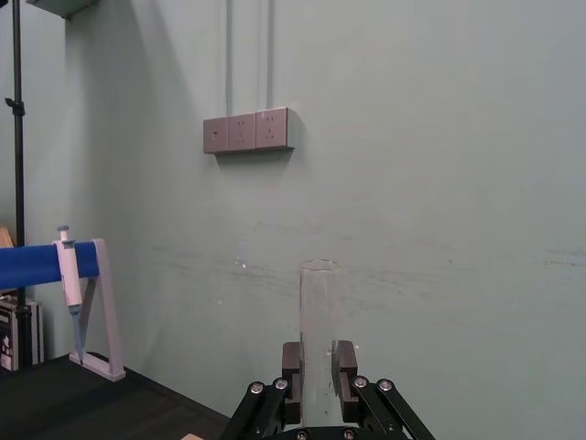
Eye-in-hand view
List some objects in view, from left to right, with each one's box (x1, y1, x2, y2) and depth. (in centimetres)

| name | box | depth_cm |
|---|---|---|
| white pipette stand | [53, 226, 125, 381] | 65.6 |
| pink wall socket | [203, 117, 229, 154] | 91.9 |
| pink wall socket | [228, 113, 255, 151] | 87.4 |
| pink wall socket | [256, 107, 290, 149] | 82.5 |

